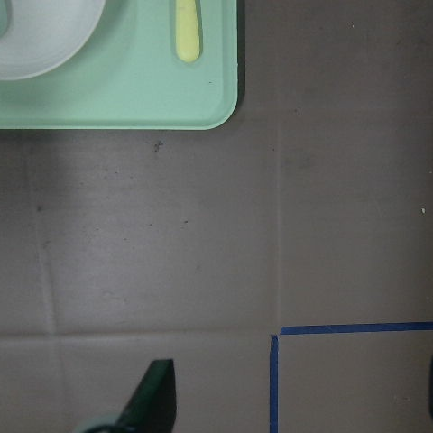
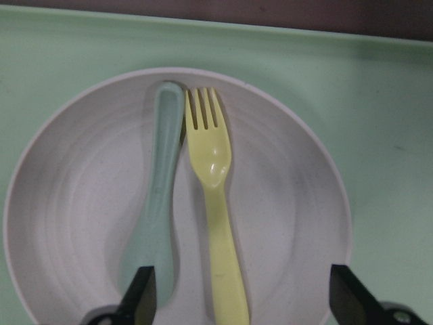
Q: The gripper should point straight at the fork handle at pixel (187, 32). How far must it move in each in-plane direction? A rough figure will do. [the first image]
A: 0.09 m to the left and 0.21 m up
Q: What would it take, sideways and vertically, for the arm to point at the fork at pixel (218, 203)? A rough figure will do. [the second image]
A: 0.01 m to the left and 0.03 m up
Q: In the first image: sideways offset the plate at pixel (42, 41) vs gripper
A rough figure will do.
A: 0.23 m to the left
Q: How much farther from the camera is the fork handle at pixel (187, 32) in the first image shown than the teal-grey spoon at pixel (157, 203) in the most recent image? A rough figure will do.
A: 0.20 m
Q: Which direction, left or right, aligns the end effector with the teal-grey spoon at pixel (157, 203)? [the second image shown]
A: Left
